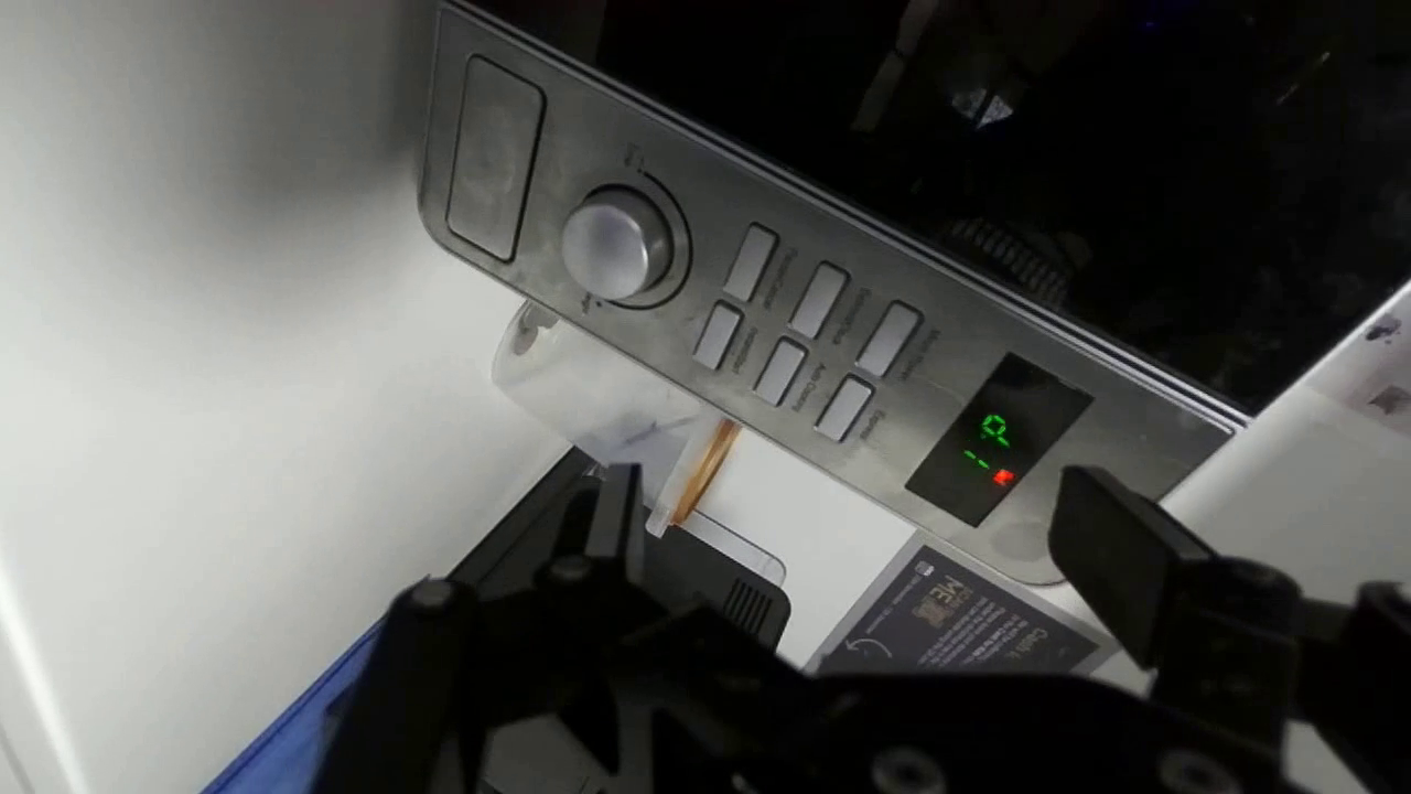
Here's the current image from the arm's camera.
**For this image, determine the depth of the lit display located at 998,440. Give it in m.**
0.219 metres

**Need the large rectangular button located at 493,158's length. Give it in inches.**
2.3 inches

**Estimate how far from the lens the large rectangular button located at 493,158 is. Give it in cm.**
24.4 centimetres

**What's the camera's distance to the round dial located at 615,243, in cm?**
22.8 centimetres

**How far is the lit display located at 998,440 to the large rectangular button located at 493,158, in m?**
0.168 metres

